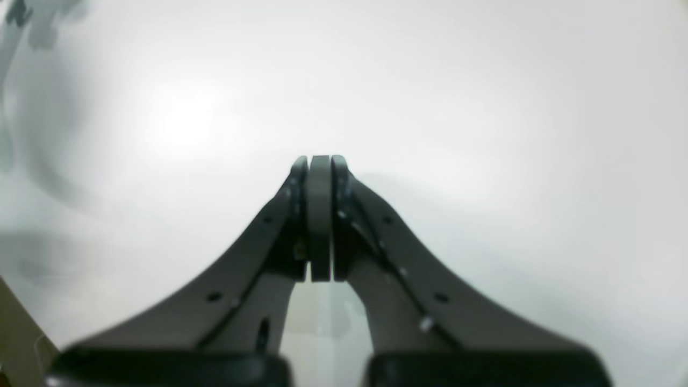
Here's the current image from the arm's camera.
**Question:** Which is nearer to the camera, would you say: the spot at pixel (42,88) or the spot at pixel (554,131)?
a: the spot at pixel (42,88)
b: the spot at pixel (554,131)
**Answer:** b: the spot at pixel (554,131)

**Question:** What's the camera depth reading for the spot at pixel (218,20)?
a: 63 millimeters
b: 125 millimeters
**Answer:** b: 125 millimeters

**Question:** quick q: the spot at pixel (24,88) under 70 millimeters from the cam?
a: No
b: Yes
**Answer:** a: No

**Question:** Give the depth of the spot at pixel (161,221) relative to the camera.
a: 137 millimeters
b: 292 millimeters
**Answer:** a: 137 millimeters

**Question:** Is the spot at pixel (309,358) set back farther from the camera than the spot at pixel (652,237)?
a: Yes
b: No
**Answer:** a: Yes

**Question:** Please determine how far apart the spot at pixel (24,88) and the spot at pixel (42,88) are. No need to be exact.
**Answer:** 13 millimeters

